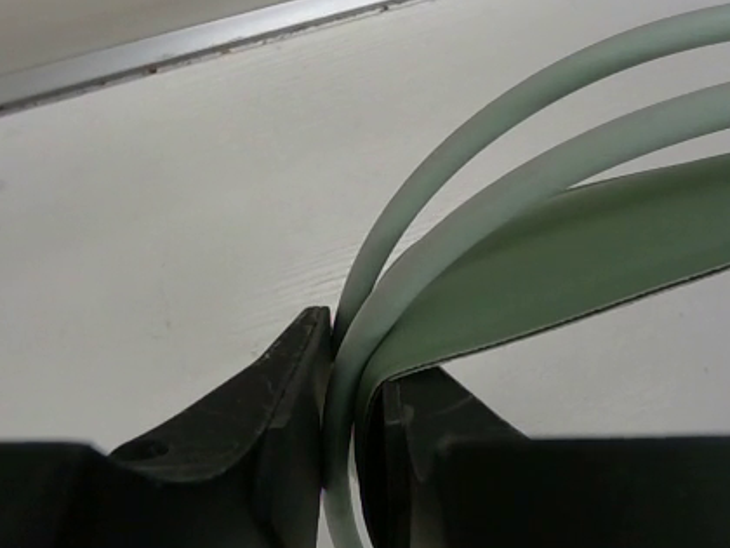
farther object (pixel column 4, row 110 | pixel column 320, row 456) = pixel column 4, row 110
pixel column 517, row 303 depth from viewpoint (millimeters) = 108
depth at pixel column 364, row 204 (millimeters) = 487
pixel column 89, row 253 distance from lens (millimeters) = 453
pixel column 555, row 228 camera depth (millimeters) = 112
pixel column 364, row 204 ↔ pixel column 555, row 228 distance (millimeters) = 379
camera depth of pixel column 492, row 307 (millimeters) = 110
